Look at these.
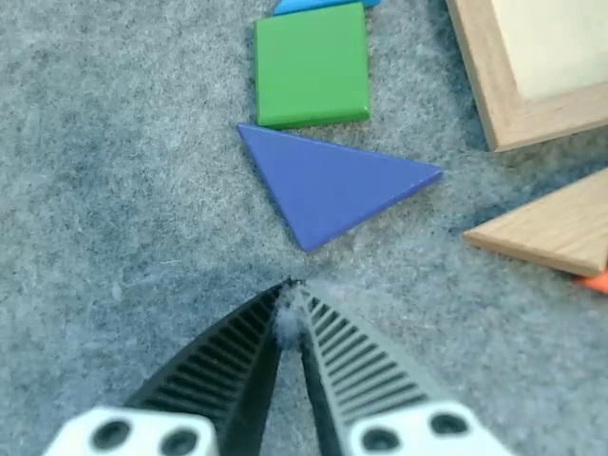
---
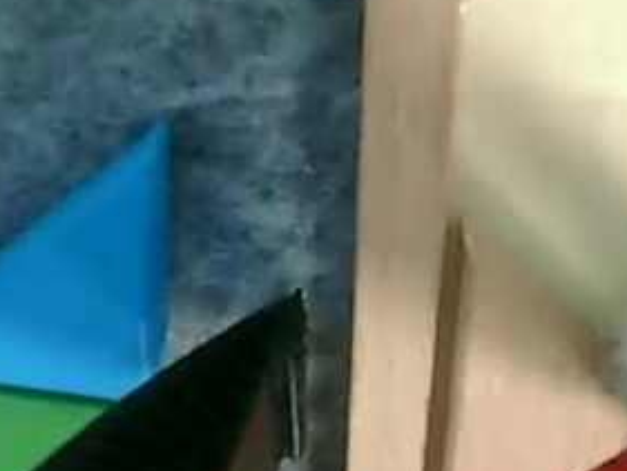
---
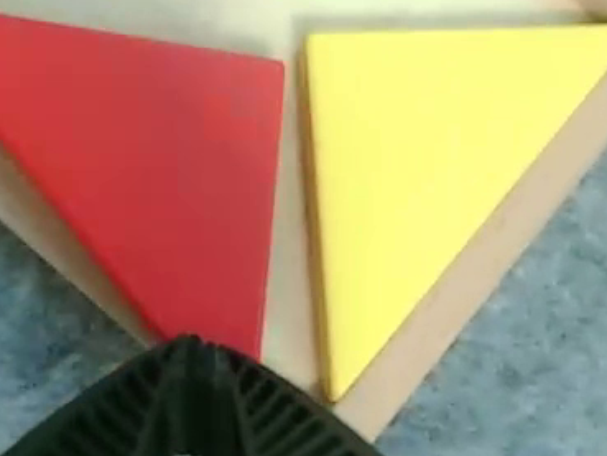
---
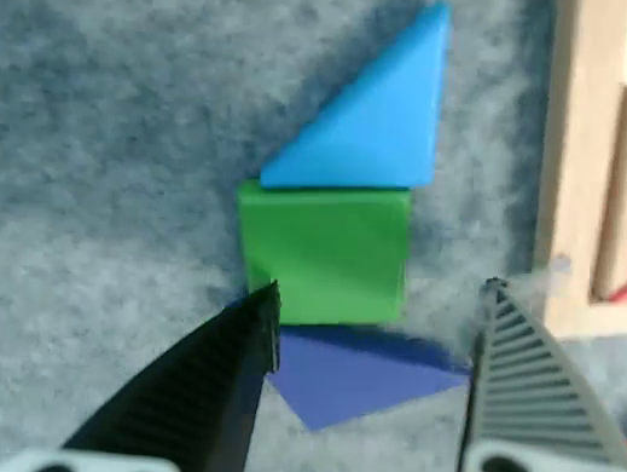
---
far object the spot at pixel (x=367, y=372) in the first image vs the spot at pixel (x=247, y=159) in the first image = the spot at pixel (x=247, y=159) in the first image
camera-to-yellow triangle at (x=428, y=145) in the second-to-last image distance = 0.141 m
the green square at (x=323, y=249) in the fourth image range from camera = 0.117 m
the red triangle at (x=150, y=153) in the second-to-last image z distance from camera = 0.126 m
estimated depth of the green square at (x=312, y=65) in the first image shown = 0.131 m
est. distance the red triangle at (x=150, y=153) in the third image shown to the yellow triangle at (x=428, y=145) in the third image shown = 0.052 m
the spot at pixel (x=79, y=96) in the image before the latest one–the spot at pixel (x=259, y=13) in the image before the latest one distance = 0.041 m
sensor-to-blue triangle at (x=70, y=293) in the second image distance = 0.115 m
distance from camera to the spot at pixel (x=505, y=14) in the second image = 0.100 m
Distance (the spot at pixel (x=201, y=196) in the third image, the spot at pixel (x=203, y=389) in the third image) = 0.033 m
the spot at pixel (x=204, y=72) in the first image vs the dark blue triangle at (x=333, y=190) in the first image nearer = the dark blue triangle at (x=333, y=190) in the first image
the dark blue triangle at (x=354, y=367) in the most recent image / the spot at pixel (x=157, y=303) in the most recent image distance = 0.052 m
